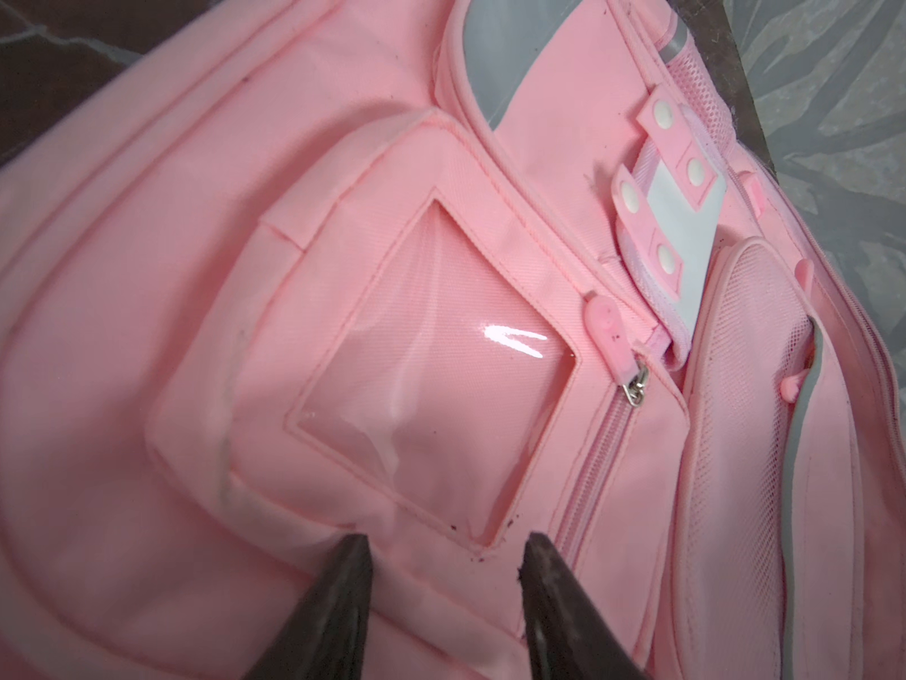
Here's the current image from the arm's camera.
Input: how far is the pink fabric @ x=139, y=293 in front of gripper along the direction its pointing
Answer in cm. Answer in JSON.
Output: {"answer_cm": 1.3}
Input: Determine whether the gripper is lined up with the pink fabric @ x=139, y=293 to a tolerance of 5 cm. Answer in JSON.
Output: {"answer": false}
